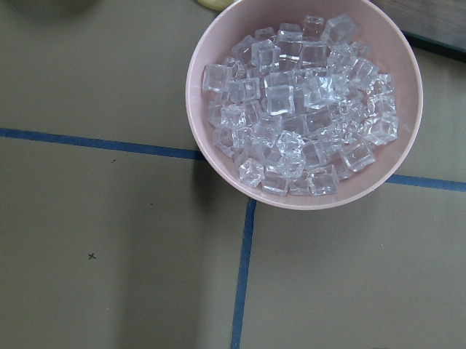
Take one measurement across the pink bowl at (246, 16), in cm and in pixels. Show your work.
Actual size ≈ 20.4 cm
Edge pixels: (186, 105), (421, 105)
Apparent size = 421 − 186 = 235 px
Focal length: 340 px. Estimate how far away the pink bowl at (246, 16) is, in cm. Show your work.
Depth = focal length × actual size / apparent size = 340 × 20.4 / 235 = 29.5 cm
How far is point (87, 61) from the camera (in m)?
0.389
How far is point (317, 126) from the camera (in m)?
0.317
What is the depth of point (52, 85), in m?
0.386
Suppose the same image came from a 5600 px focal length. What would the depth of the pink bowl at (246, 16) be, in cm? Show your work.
Depth = focal length × actual size / apparent size = 5600 × 20.4 / 235 = 486.1 cm
